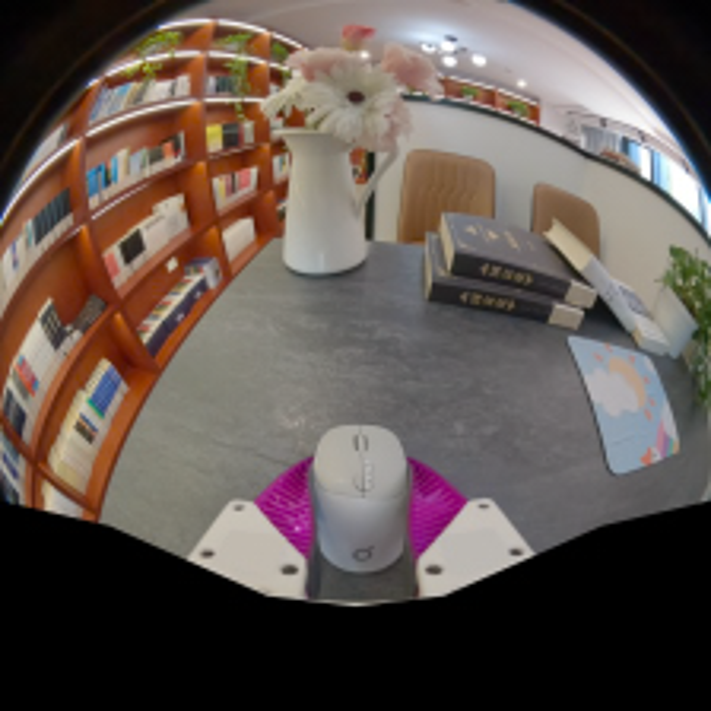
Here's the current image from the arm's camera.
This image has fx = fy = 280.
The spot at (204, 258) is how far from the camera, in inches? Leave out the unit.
61.2
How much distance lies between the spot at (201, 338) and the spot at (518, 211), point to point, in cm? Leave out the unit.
143.4
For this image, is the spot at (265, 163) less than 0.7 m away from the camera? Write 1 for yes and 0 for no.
0
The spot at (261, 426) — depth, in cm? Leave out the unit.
21.6
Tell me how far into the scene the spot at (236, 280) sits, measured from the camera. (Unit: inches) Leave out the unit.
14.8
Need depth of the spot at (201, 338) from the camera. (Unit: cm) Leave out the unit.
29.1
